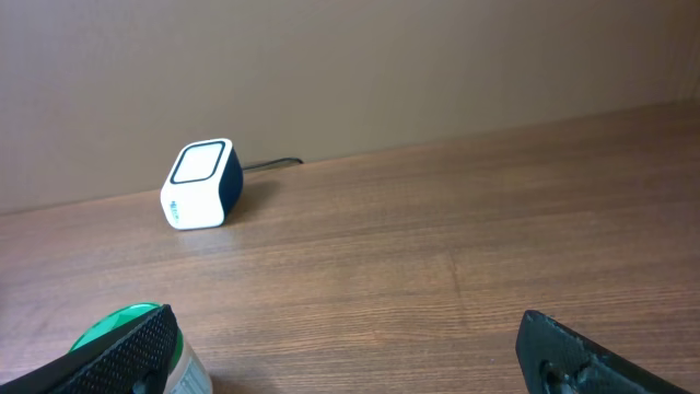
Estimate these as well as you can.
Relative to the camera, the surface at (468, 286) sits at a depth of 31.6 centimetres.
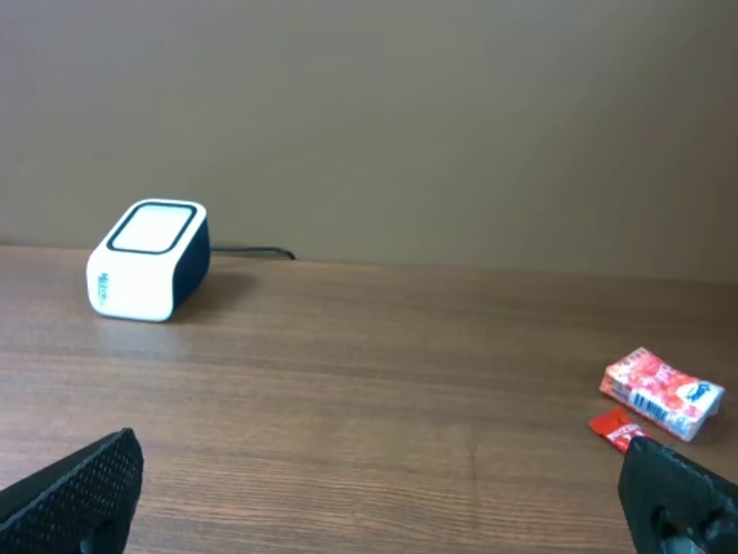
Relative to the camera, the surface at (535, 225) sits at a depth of 61.2 centimetres.
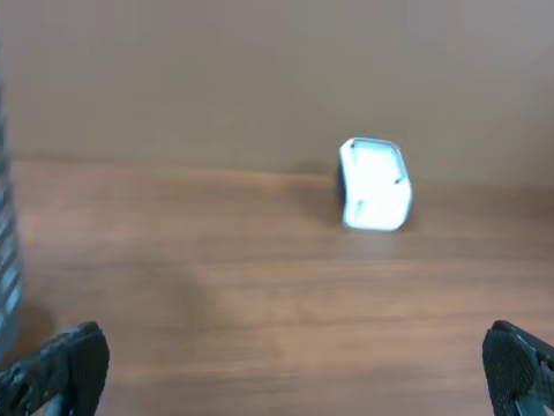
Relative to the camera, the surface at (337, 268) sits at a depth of 45.2 centimetres.
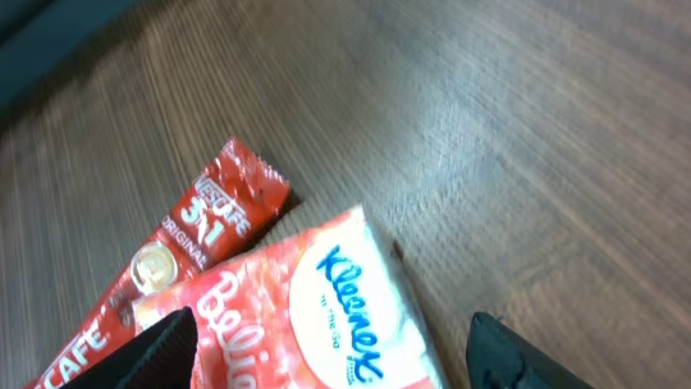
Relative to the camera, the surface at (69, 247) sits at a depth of 18.0 centimetres.
